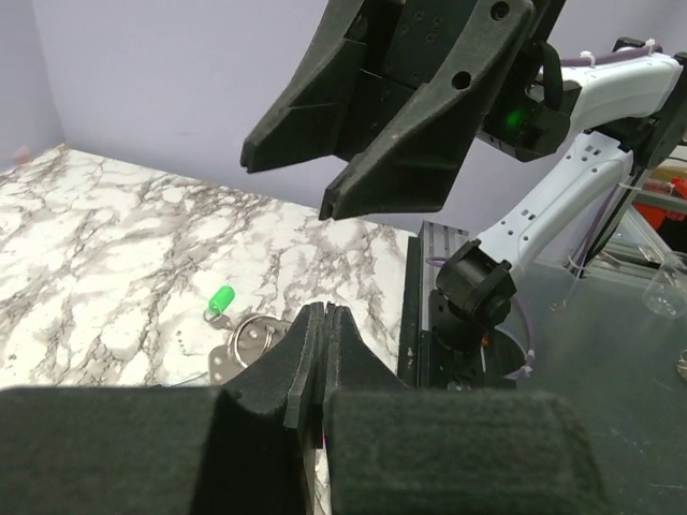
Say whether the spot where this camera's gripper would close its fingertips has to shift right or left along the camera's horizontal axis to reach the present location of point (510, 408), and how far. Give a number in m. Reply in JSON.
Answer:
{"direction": "right", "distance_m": 0.019}

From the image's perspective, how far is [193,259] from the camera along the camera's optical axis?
0.626 meters

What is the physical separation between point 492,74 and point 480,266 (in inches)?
13.17

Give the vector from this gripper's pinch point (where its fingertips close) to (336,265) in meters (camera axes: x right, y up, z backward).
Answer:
(-0.010, 0.014, -0.530)

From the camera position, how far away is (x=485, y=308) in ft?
1.591

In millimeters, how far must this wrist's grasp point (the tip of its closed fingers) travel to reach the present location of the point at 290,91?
106

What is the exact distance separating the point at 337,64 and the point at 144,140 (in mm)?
745

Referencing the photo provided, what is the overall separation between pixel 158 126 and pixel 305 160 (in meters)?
0.701

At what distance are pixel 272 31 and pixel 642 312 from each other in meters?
0.790

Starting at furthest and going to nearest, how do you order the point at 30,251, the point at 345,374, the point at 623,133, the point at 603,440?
the point at 30,251
the point at 603,440
the point at 623,133
the point at 345,374

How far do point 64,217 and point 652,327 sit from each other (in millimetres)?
970

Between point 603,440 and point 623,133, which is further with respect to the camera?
point 603,440

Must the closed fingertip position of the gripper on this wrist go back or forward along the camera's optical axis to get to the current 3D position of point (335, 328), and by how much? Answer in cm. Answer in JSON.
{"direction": "back", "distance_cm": 3.4}

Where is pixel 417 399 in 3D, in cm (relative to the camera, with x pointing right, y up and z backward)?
(0.5, -1.1, -3.3)

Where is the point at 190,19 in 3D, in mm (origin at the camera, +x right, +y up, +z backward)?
(-257, 399, -684)

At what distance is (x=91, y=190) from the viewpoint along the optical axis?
720mm

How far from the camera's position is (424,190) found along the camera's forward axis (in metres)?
0.205

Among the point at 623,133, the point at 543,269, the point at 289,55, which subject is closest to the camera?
the point at 623,133

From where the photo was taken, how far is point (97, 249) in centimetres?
60.3

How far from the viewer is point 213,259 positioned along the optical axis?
634 millimetres

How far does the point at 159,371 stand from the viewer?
466 mm

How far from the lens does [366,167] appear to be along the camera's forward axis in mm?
167

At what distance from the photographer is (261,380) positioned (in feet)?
0.265

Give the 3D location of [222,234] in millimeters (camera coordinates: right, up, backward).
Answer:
(-203, 46, -688)

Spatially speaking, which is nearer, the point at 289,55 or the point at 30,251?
the point at 30,251

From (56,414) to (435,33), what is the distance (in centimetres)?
22.0
